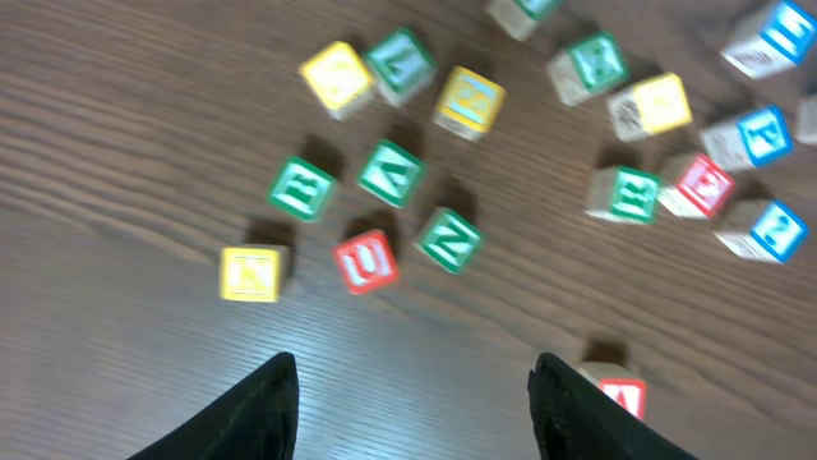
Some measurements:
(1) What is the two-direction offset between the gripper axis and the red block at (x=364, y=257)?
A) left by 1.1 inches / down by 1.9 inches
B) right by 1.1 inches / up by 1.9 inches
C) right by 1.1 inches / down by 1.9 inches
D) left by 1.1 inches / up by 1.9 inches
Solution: A)
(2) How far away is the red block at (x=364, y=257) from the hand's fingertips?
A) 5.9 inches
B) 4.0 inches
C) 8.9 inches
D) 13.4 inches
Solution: A)
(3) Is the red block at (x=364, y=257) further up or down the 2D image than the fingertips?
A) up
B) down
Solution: A)
